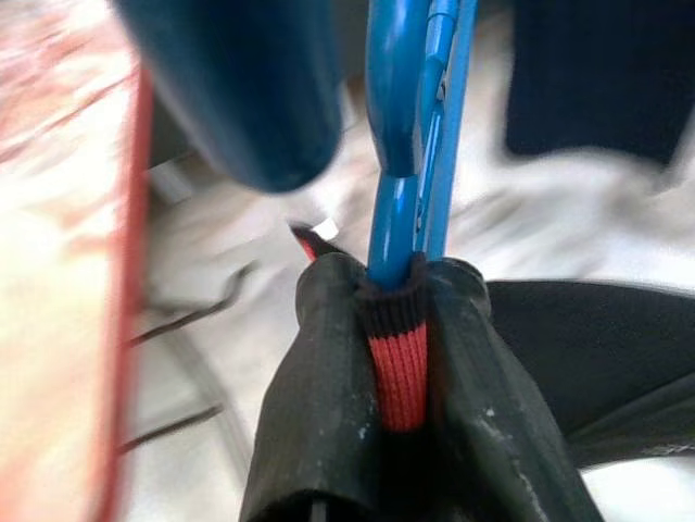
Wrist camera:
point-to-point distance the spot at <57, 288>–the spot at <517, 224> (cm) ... 95
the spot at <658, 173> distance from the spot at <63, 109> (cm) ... 103
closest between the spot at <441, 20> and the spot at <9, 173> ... spot at <441, 20>
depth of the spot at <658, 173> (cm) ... 91
